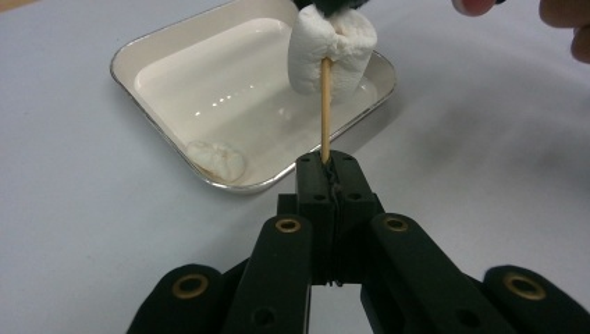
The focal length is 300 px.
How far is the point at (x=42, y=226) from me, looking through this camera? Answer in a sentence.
The point at (x=42, y=226) lies at roughly 15cm from the camera.
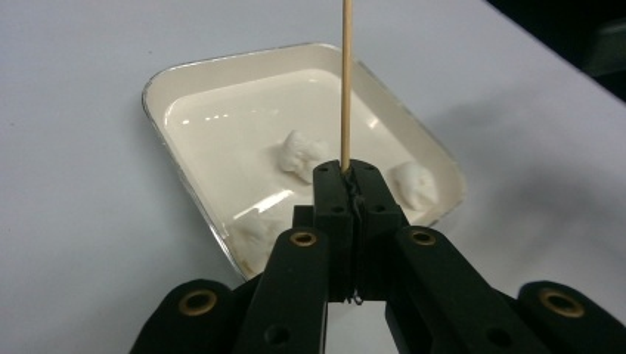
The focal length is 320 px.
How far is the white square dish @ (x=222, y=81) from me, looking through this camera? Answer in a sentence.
The white square dish @ (x=222, y=81) lies at roughly 20cm from the camera.
